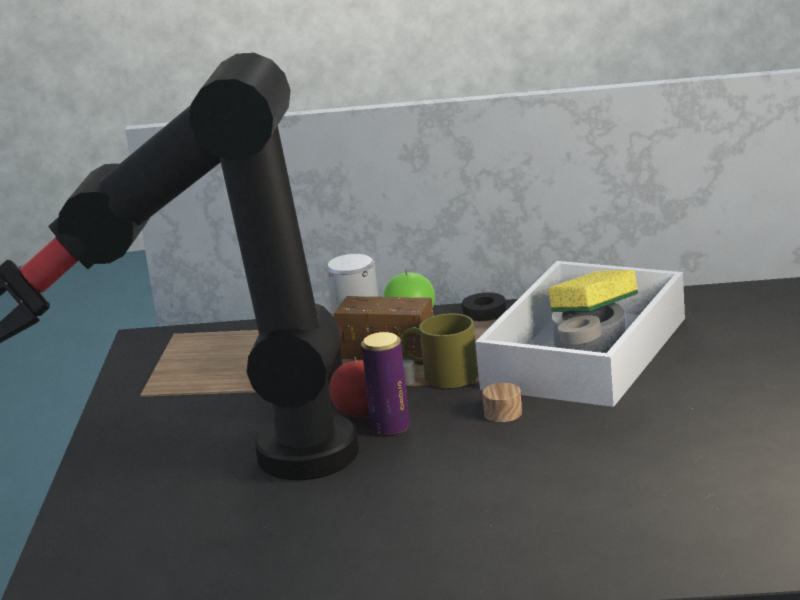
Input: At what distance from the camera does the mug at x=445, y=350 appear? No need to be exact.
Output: ~2.6 metres
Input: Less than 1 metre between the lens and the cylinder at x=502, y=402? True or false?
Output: false
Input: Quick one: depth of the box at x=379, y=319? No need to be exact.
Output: ~2.7 metres
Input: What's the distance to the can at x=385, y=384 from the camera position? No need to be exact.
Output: ~2.5 metres
